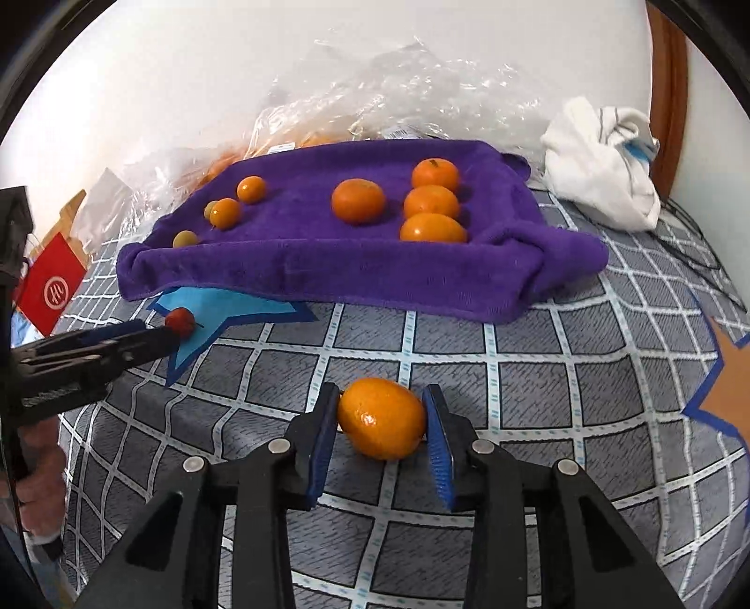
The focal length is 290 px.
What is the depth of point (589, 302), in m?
0.143
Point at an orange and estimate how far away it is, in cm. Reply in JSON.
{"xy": [381, 417], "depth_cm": 9.8}
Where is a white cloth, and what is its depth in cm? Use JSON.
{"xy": [600, 153], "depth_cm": 16.4}
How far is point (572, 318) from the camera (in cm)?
14.1
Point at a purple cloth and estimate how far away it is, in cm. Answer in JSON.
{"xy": [290, 250], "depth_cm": 16.0}
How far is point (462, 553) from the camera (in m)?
0.079
